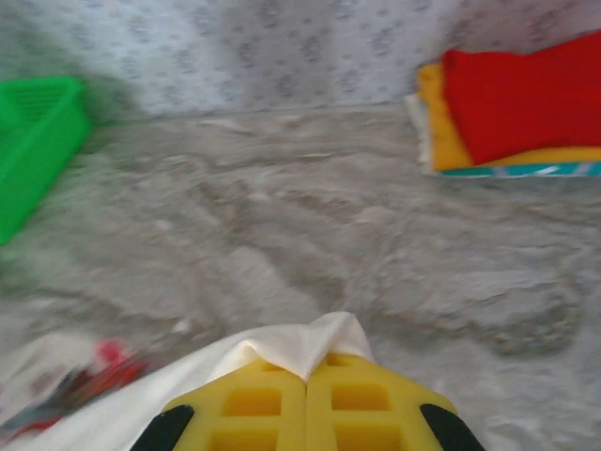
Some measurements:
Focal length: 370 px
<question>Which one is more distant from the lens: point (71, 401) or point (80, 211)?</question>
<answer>point (80, 211)</answer>
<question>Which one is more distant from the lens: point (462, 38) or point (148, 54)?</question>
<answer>point (148, 54)</answer>
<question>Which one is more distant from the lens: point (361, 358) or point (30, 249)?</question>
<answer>point (30, 249)</answer>
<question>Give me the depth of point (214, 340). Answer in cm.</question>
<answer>43.0 cm</answer>
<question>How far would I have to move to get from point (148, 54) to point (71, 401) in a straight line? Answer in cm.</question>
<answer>56.2 cm</answer>
